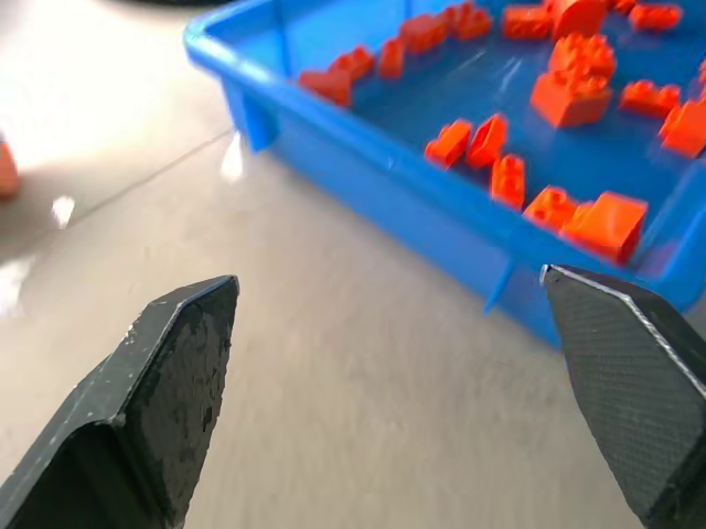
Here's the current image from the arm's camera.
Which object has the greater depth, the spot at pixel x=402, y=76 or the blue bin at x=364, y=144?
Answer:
spot at pixel x=402, y=76
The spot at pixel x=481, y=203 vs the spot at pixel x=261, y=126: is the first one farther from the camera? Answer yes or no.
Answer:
No.
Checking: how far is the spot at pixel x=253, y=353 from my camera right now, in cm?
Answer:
17.4
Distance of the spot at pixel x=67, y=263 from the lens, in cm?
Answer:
20.0
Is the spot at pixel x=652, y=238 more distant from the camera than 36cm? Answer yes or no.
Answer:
No.
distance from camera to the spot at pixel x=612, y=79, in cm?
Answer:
27.5
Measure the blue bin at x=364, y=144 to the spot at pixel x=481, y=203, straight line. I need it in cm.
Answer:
4.8
